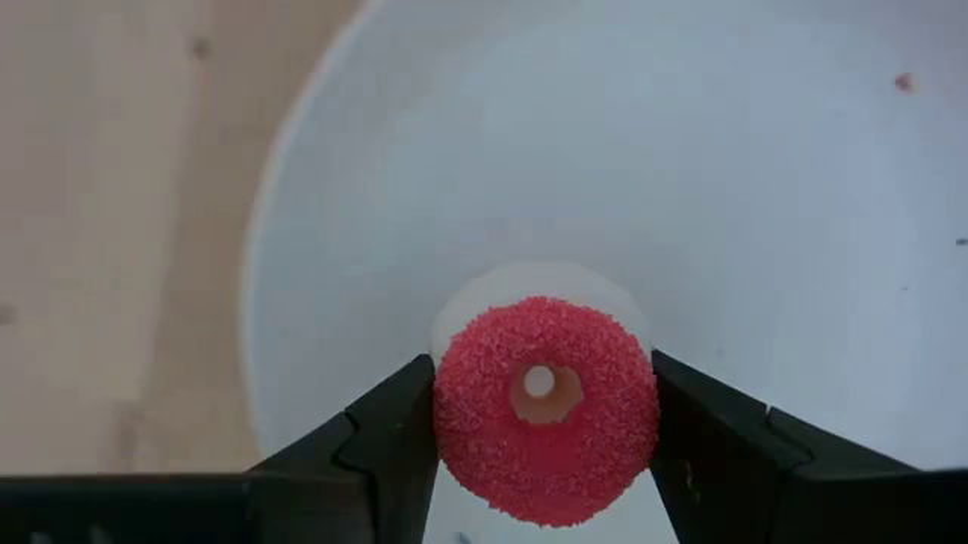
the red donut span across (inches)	1.6
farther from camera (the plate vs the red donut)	plate
